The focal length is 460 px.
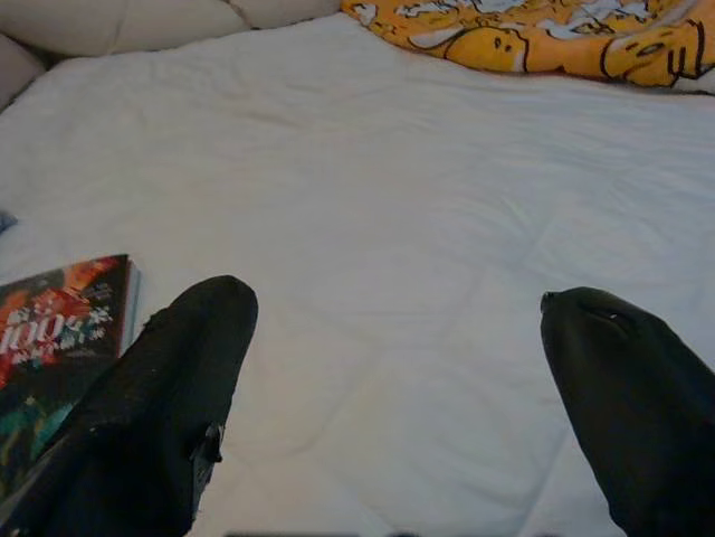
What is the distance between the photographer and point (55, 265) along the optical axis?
0.430 m

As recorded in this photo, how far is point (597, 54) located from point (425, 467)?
0.623 metres

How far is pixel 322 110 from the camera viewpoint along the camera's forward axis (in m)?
0.663

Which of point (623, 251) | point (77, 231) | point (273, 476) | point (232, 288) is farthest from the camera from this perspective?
point (77, 231)

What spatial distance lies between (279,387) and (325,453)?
5.7 centimetres

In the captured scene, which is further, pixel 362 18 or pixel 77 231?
pixel 362 18

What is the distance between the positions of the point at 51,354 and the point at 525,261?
14.71 inches

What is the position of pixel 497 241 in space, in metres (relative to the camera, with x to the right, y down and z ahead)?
(0.120, -0.027, 0.403)

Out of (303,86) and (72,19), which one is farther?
(72,19)

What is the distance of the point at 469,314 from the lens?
13.52 inches

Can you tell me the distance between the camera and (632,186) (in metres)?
0.444

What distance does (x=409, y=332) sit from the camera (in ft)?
1.100

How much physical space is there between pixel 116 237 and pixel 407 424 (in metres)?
0.353

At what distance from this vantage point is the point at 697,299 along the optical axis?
13.17 inches

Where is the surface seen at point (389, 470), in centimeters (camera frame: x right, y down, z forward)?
(1.6, 11.9, 27.2)

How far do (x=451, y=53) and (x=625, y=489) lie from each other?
0.803 meters

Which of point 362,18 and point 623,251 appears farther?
point 362,18

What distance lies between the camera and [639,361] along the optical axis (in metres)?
0.071

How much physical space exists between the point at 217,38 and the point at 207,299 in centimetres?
112.4

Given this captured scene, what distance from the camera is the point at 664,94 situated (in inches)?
23.11

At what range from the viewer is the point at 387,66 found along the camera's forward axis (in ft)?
2.545

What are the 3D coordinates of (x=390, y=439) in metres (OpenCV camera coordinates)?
(0.017, 0.104, 0.281)

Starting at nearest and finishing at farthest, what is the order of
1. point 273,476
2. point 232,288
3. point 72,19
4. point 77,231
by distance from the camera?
1. point 232,288
2. point 273,476
3. point 77,231
4. point 72,19
